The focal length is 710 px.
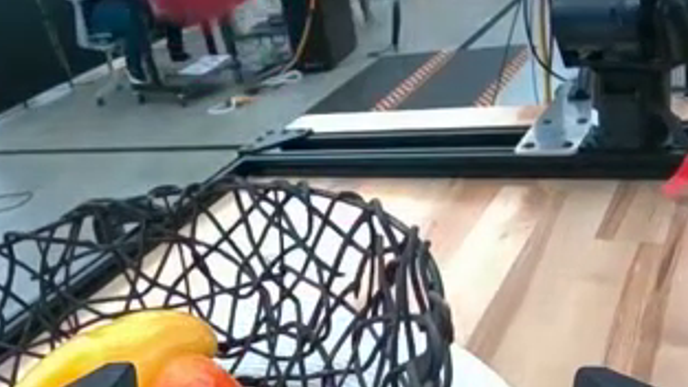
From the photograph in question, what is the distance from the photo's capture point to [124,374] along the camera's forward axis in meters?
0.097

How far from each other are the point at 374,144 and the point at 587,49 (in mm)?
260

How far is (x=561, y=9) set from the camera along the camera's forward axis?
528 mm

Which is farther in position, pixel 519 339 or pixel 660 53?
pixel 660 53

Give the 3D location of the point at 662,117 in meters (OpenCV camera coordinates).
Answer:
(0.240, -0.056, 0.563)

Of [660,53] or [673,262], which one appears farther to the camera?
[660,53]

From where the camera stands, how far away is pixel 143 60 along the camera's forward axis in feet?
16.012

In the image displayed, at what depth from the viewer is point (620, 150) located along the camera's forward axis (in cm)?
57.6

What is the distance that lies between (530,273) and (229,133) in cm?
346.8

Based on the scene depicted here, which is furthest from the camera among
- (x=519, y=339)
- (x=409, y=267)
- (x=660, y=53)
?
(x=660, y=53)

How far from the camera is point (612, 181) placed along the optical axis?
0.580 metres

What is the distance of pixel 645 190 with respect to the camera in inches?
21.84

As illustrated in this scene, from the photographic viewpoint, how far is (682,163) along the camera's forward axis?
0.556 m

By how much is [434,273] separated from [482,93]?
3436mm

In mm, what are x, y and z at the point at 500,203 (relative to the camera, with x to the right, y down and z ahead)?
(124, 9, 585)

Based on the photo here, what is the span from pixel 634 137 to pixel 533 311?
202 mm

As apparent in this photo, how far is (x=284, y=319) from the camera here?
18.41 inches

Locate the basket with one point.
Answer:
(137, 311)
